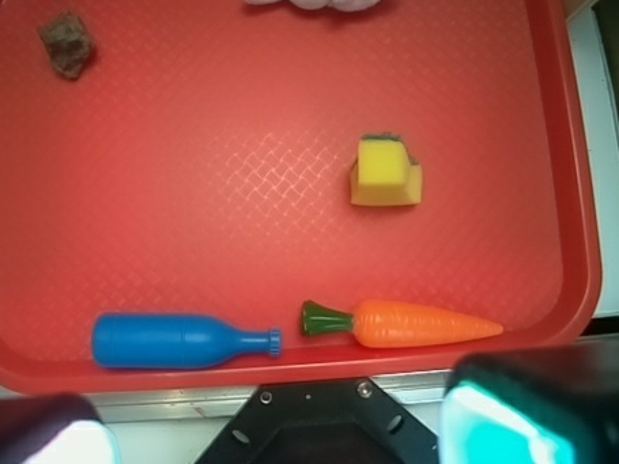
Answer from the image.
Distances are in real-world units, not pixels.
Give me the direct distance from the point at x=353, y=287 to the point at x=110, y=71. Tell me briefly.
Somewhere around 21.8 cm.
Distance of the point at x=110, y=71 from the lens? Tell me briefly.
The point at x=110, y=71 sits about 29.8 cm away.
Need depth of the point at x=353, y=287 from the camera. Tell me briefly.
About 29.6 cm.
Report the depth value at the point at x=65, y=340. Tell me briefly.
Somewhere near 27.5 cm.
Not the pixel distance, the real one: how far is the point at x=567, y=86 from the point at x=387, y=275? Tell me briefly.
That's roughly 18.1 cm.
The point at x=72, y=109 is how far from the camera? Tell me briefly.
Around 29.2 cm.
